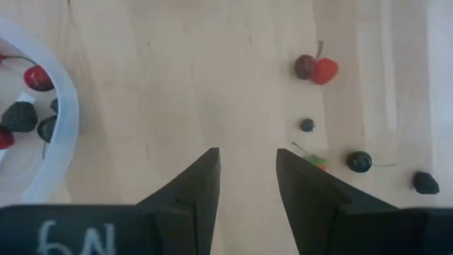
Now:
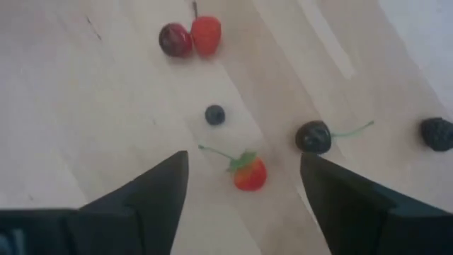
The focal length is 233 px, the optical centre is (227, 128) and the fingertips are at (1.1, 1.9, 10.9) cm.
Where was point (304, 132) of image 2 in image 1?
[357, 157]
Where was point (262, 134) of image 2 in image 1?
[327, 147]
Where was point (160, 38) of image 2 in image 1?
[296, 63]
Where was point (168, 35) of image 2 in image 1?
[303, 63]
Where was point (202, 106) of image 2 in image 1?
[299, 115]
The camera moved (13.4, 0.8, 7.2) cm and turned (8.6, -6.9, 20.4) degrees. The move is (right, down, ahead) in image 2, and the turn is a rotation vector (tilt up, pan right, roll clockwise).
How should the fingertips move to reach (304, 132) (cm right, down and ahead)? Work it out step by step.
Same point in image 1: (357, 157)
Lens distortion: small
With the camera's turn undone = (357, 157) rotated by (-8.6, 6.9, -20.4) degrees = (407, 139)
Disparity in x = 407 - 304 = 103 px
Pixels from centre = 407 - 227 = 180 px
Depth = (focal length × move right - pixels from centre × move ahead) / disparity = (233 × 13.4 - 180 × 7.2) / 103 = (3122.2 - 1296) / 103 = 1826.2 / 103 = 17.7 cm
Right of the camera = (x - centre x) × depth / focal length = (304 - 227) × 17.7 / 233 = 5.8 cm
Down from the camera = (y - centre y) × depth / focal length = (132 - 128) × 17.7 / 233 = 0.3 cm
From the fingertips = (right, down, depth) - fingertips = (5.8, 0.3, 17.7) - (1.1, 1.9, 10.9) = (4.7, -1.6, 6.8) cm
Between the fingers? no
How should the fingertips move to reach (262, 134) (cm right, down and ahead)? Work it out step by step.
Same point in image 1: (327, 147)
Lens distortion: small
With the camera's turn undone = (327, 147) rotated by (-8.6, 6.9, -20.4) degrees = (370, 140)
Disparity in x = 370 - 262 = 108 px
Pixels from centre = 370 - 227 = 143 px
Depth = (focal length × move right - pixels from centre × move ahead) / disparity = (233 × 13.4 - 143 × 7.2) / 108 = (3122.2 - 1029.6) / 108 = 2092.6 / 108 = 19.4 cm
Right of the camera = (x - centre x) × depth / focal length = (262 - 227) × 19.4 / 233 = 2.9 cm
Down from the camera = (y - centre y) × depth / focal length = (134 - 128) × 19.4 / 233 = 0.5 cm
From the fingertips = (right, down, depth) - fingertips = (2.9, 0.5, 19.4) - (1.1, 1.9, 10.9) = (1.8, -1.4, 8.5) cm
Between the fingers? no
